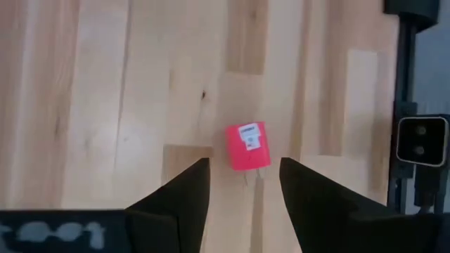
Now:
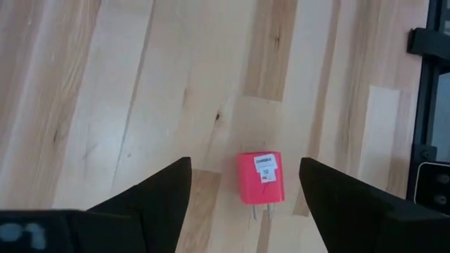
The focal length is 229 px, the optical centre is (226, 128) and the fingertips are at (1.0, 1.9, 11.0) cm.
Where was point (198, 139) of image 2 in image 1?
[188, 118]
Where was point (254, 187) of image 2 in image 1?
[240, 155]
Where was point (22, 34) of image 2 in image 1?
[11, 38]
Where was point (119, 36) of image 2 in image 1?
[102, 30]
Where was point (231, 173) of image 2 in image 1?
[221, 145]
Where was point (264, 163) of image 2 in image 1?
[248, 132]
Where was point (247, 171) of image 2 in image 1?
[233, 141]
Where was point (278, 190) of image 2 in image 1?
[263, 156]
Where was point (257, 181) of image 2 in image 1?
[243, 149]
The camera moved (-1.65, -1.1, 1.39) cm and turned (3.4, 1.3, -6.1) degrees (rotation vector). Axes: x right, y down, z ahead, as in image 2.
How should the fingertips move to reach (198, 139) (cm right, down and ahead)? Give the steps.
Match in image 1: (188, 118)
Lens distortion: small
Corrected for the turn = (188, 118) rotated by (-3.4, -1.3, 6.1) degrees = (183, 127)
Parallax in x = 183 − 198 = -15 px
Pixels from centre = 183 − 226 = -43 px
Depth = (focal length × move right − pixels from centre × move ahead) / parallax = (229 × (-1.65) − (-43) × 1.39) / (-15) = (-377.85 − (-59.77)) / (-15) = -318.08 / (-15) = 21.2 cm
Right of the camera = (x − centre x) × depth / focal length = (198 − 226) × 21.2 / 229 = -2.6 cm
Down from the camera = (y − centre y) × depth / focal length = (139 − 128) × 21.2 / 229 = 1.0 cm
Offset = (right, down, depth) − fingertips = (-2.6, 1.0, 21.2) − (1.0, 1.9, 11.0) = (-3.6, -0.9, 10.2) cm
Between the fingers? no
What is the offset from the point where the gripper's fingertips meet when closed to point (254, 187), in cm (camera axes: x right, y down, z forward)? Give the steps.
Match in image 1: (240, 155)
Lens distortion: small
Corrected for the turn = (240, 155) rotated by (-3.4, -1.3, 6.1) degrees = (231, 170)
Parallax in x = 231 − 254 = -23 px
Pixels from centre = 231 − 226 = 5 px
Depth = (focal length × move right − pixels from centre × move ahead) / parallax = (229 × (-1.65) − 5 × 1.39) / (-23) = (-377.85 − 6.95) / (-23) = -384.8 / (-23) = 16.7 cm
Right of the camera = (x − centre x) × depth / focal length = (254 − 226) × 16.7 / 229 = 2.0 cm
Down from the camera = (y − centre y) × depth / focal length = (187 − 128) × 16.7 / 229 = 4.3 cm
Offset = (right, down, depth) − fingertips = (2.0, 4.3, 16.7) − (1.0, 1.9, 11.0) = (1.0, 2.4, 5.7) cm
Between the fingers? no
